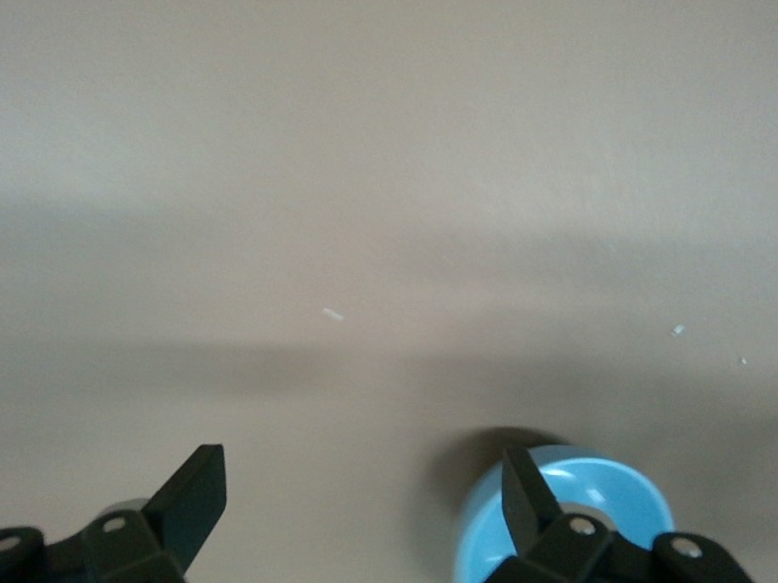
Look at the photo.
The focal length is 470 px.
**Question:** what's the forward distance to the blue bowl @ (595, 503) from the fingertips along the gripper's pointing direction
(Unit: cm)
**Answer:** About 13.0 cm, forward only.

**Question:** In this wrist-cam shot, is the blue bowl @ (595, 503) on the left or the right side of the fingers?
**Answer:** The blue bowl @ (595, 503)? right.

